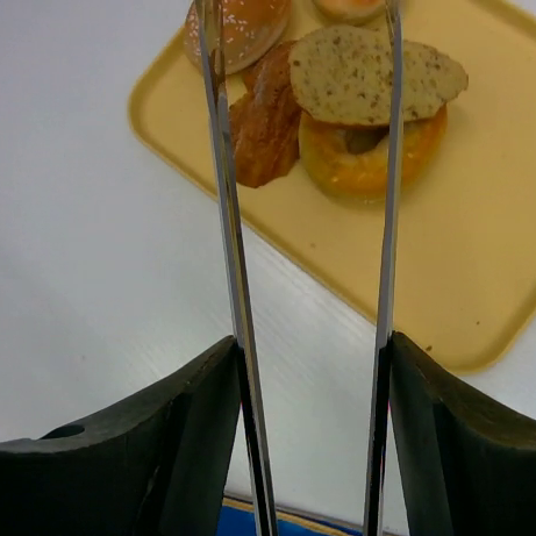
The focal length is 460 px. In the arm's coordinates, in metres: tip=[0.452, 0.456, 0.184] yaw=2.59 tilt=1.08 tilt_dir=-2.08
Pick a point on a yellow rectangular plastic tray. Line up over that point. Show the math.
Yellow rectangular plastic tray: at (504, 262)
Going straight down, the gripper lands at: (346, 359)
Gap right in the picture ≈ 0.100 m
Gap up in the picture ≈ 0.058 m
Picture right, in the arm's axes = (cos(yaw), sin(yaw)) = (cos(2.59), sin(2.59)) = (-0.852, 0.524)
Picture up, in the arm's axes = (-sin(yaw), cos(yaw)) = (-0.524, -0.852)
Move = gap right × picture right + gap up × picture up = 0.100 × (-0.852, 0.524) + 0.058 × (-0.524, -0.852) = (-0.116, 0.003) m
Target = tip + move = (0.452, 0.456) + (-0.116, 0.003) = (0.336, 0.459) m
Length of the move = √((-0.116)² + 0.003²) = 0.116 m
Lined up before the move (within 0.02 m)? 0.116 ≥ 0.02, so no
